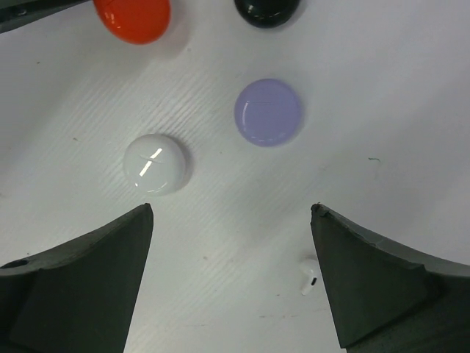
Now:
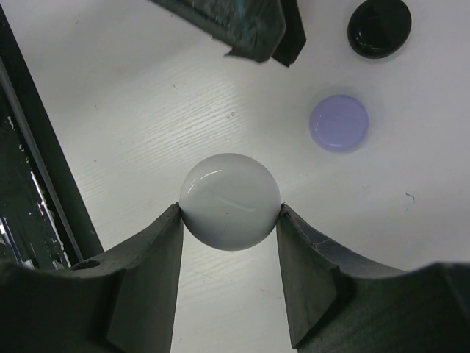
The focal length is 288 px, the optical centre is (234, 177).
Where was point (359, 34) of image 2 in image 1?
[250, 7]
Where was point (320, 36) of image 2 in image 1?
[210, 23]
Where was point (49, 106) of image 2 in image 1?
out of view
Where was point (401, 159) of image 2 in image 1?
[350, 125]
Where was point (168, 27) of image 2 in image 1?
[40, 76]
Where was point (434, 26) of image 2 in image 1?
out of view
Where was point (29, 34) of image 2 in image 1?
out of view
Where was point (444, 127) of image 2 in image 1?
[381, 73]
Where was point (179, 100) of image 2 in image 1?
[88, 152]
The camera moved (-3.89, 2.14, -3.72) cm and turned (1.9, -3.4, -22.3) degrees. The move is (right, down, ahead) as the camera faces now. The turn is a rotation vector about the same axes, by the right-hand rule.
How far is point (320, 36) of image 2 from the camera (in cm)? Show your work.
In image 1: (210, 23)
Lens distortion: small
With the camera's turn undone = (210, 23) rotated by (-1.9, 3.4, 22.3) degrees = (284, 40)
Disparity in x = 284 - 320 = -36 px
Pixels from centre = 284 - 234 = 50 px
Depth = (focal length × move right - pixels from centre × move ahead) / disparity = (288 × (-3.89) - 50 × (-3.72)) / (-36) = (-1120.32 - (-186)) / (-36) = -934.32 / (-36) = 26.0 cm
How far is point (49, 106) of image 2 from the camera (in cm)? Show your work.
In image 1: out of view, so can't triangulate
Depth ≈ 31.5 cm
